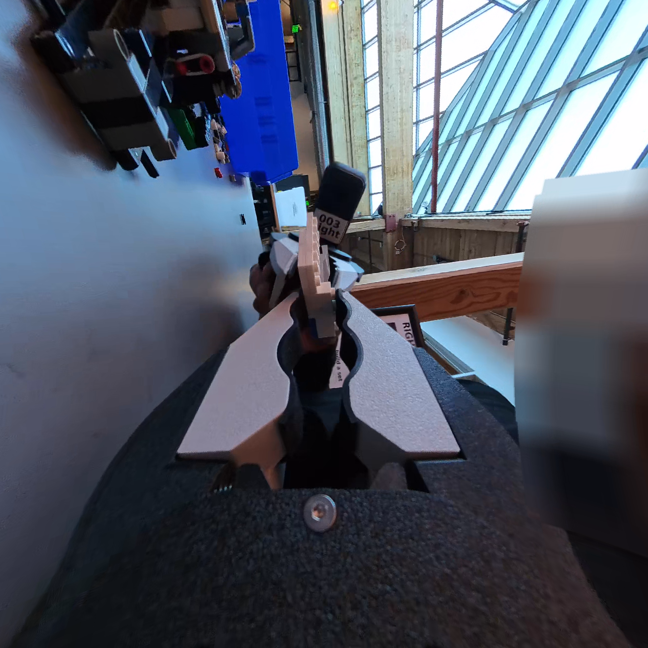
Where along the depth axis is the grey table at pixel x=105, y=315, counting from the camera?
0.095 meters
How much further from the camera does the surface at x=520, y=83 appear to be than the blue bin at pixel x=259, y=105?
3.920 meters
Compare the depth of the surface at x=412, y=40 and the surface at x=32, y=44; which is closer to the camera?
The surface at x=32, y=44
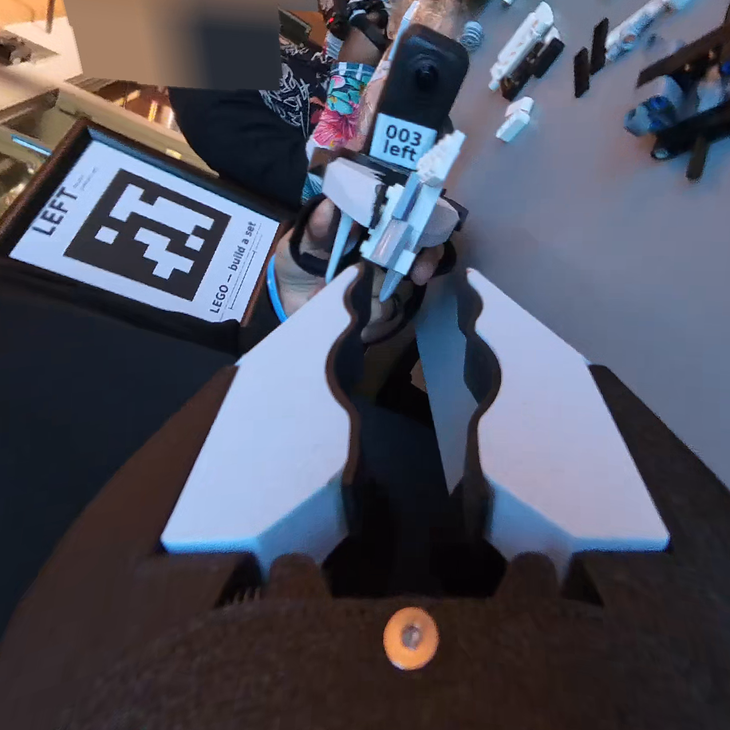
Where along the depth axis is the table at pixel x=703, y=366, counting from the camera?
0.125 meters
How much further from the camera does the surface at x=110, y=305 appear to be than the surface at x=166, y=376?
0.058 meters
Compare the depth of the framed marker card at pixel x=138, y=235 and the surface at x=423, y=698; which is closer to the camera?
The surface at x=423, y=698
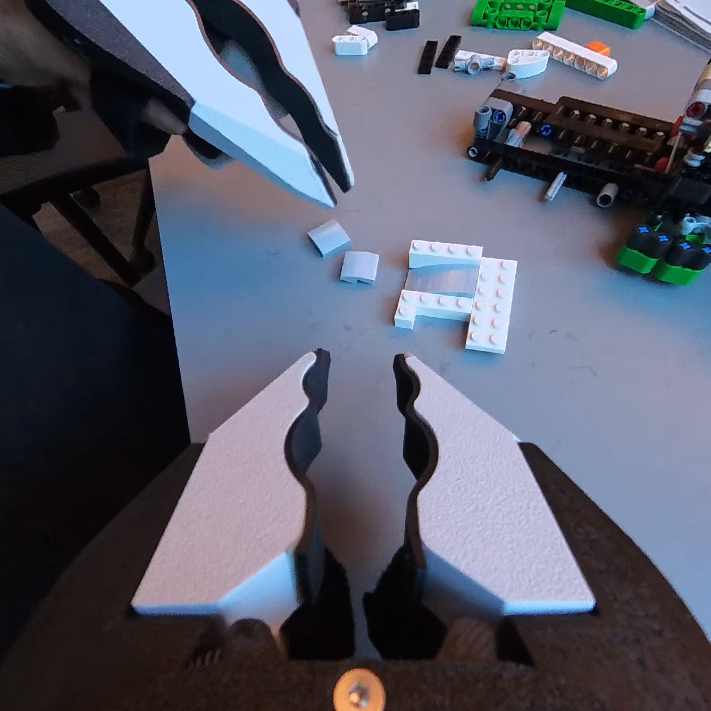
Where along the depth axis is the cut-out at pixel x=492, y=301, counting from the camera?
0.188 meters
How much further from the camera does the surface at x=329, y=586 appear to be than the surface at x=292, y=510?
0.066 meters
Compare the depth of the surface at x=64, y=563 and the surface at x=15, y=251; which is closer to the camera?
The surface at x=64, y=563
